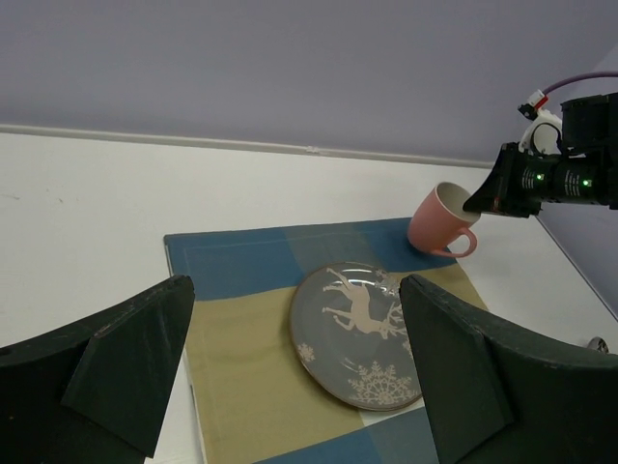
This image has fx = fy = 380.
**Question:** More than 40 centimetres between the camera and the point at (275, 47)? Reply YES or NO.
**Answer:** YES

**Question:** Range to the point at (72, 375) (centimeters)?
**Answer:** About 7.6 centimetres from the camera.

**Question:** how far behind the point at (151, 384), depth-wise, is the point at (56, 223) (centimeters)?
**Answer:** Approximately 37.7 centimetres.

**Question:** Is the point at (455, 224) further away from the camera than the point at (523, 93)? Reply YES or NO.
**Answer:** NO

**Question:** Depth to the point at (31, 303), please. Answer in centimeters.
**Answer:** Roughly 41.4 centimetres.

